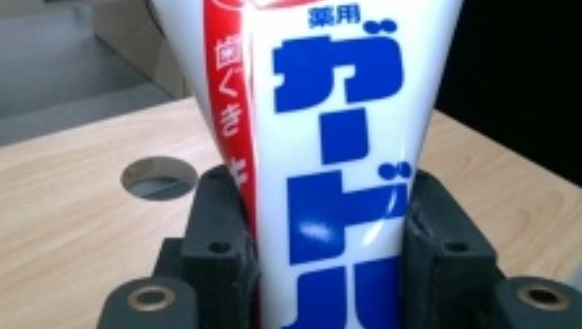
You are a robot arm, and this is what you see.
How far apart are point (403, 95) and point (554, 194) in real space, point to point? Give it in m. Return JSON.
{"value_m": 0.366}
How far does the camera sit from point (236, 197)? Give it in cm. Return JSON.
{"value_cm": 9.0}
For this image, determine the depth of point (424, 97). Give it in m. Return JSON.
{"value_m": 0.086}
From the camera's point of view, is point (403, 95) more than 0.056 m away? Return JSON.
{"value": true}
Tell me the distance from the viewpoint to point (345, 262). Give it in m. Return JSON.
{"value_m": 0.084}
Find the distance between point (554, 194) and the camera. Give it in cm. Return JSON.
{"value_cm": 40.8}
